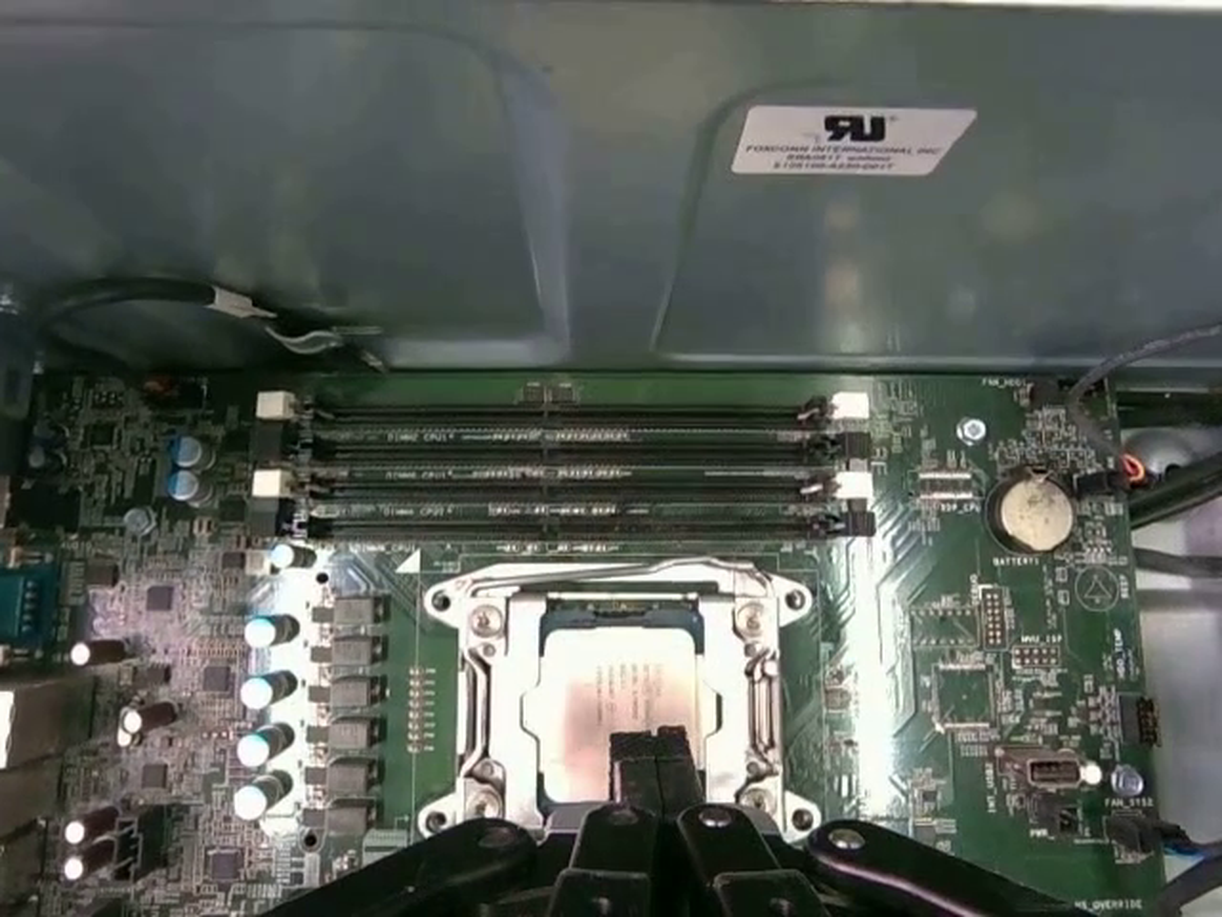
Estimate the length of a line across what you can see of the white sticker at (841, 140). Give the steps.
Actual span ≈ 3.0 cm
Opposite edges: (742, 139), (954, 142)
Apparent span = √((954 − 742)² + (142 − 139)²) = 212 px
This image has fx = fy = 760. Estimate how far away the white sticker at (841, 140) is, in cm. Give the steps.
Depth = focal length × actual span / apparent span = 760 × 3.0 / 212 = 10.8 cm
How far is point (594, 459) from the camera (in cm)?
20.6
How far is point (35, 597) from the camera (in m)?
0.19
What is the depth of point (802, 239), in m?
0.14
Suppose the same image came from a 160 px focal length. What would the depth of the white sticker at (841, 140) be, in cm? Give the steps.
Depth = focal length × actual span / apparent span = 160 × 3.0 / 212 = 2.3 cm
